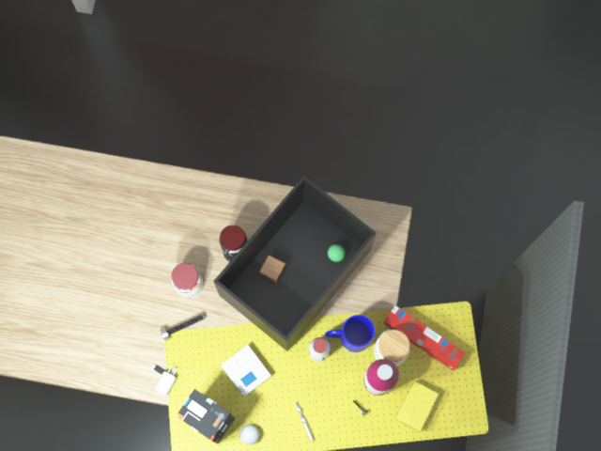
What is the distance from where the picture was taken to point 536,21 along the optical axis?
3.28m

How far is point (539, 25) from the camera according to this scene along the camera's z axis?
3.28m

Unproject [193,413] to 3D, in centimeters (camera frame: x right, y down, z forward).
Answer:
(-21.5, 38.0, 202.4)

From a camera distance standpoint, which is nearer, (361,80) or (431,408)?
(431,408)

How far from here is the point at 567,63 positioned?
3245mm

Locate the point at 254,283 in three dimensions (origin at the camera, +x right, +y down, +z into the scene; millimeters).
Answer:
(-105, 131, 2270)

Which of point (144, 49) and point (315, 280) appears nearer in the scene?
point (315, 280)

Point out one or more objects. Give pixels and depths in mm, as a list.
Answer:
- bottle (380, 377): 2047 mm
- box (246, 370): 2195 mm

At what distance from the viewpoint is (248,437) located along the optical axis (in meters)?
2.15

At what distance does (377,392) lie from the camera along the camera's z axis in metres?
2.13

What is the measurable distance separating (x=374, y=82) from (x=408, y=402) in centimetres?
134.6

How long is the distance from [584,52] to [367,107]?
734 millimetres

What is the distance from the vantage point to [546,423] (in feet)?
6.57

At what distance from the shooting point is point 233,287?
226.7cm

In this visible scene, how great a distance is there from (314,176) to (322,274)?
2.991ft

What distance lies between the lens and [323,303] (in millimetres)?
2180

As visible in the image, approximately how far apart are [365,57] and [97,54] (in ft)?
2.86
